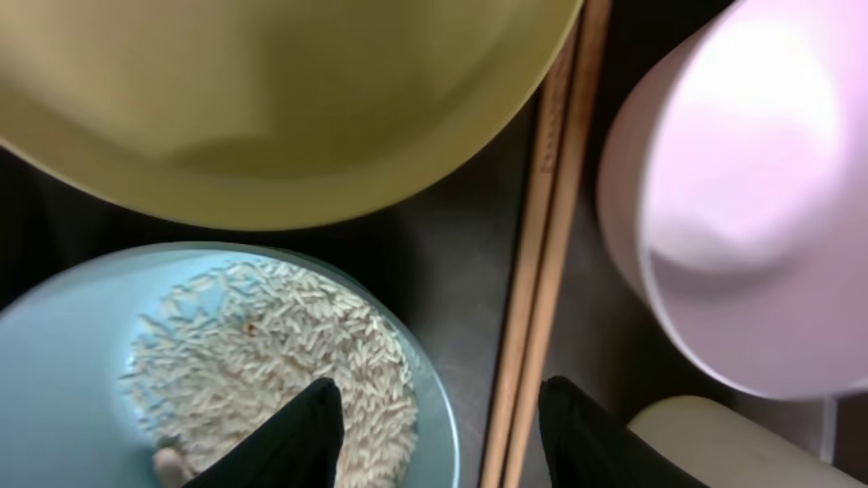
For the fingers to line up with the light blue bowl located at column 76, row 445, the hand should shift 10.2cm left.
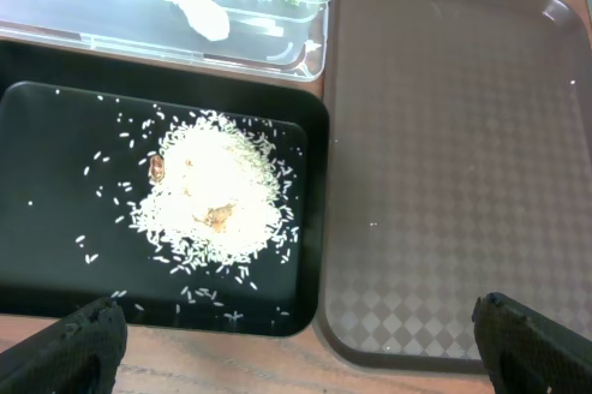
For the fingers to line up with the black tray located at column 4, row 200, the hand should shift 21.5cm left.
